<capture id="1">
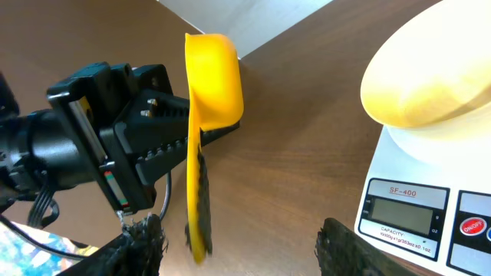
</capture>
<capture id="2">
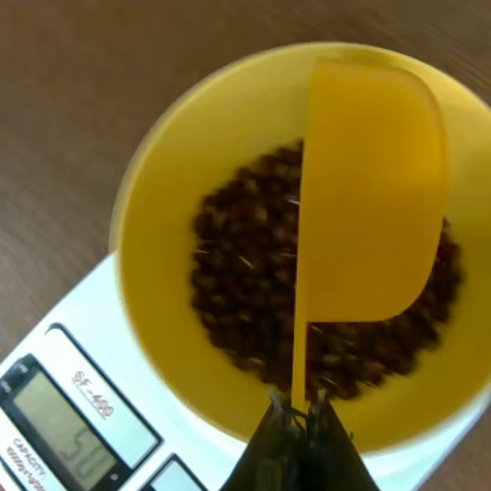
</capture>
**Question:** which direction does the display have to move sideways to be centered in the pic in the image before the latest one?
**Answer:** left

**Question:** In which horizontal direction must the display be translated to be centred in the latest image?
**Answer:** right

